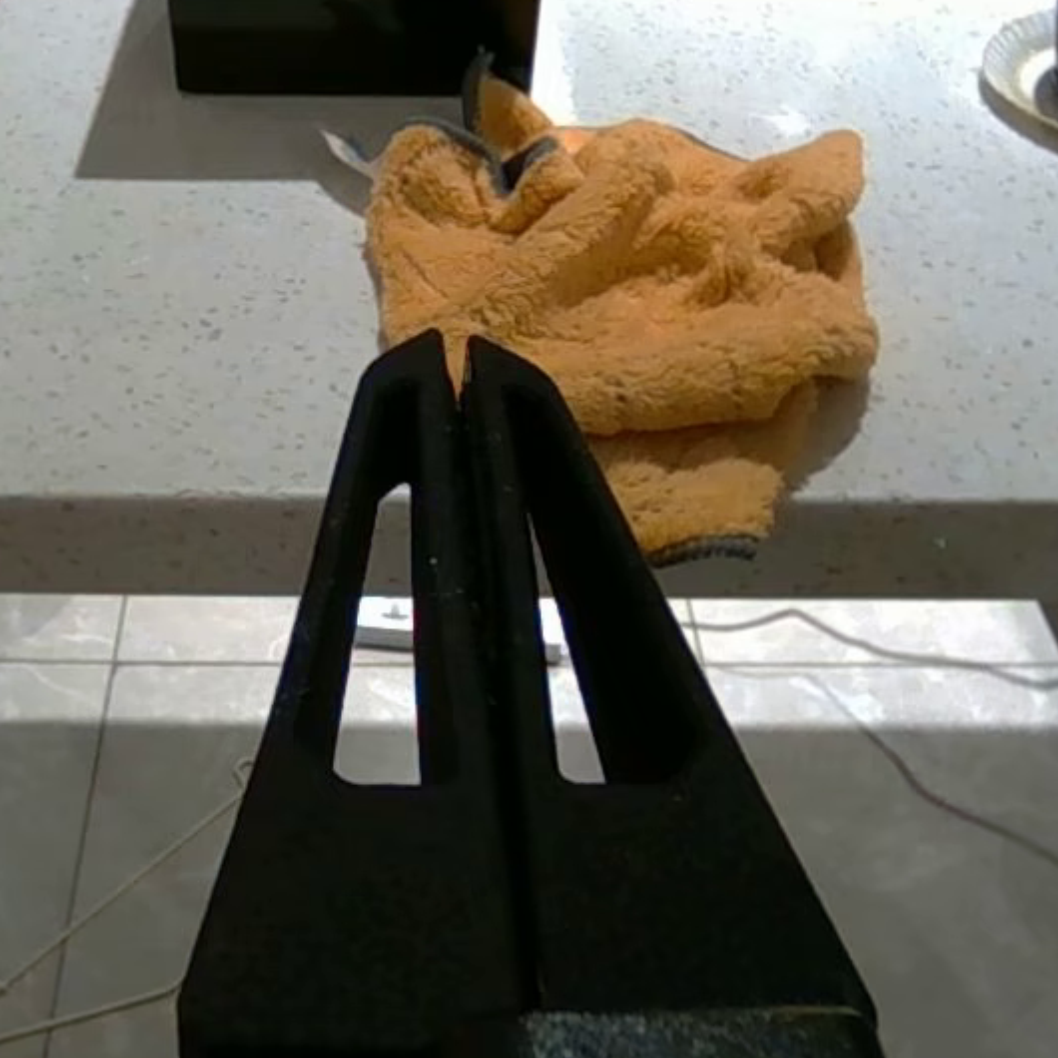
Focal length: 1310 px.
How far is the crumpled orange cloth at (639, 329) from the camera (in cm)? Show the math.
True span: about 13.8 cm
Opposite edges: (375, 286), (869, 367)
Span in pixels = sqrt((869 - 375)^2 + (367 - 286)^2) = 501 px
Depth = focal length * true span / span in pixels = 1310 * 13.8 / 501 = 36.1 cm
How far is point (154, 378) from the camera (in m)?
0.367
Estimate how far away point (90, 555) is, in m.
0.344
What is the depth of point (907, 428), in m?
0.351
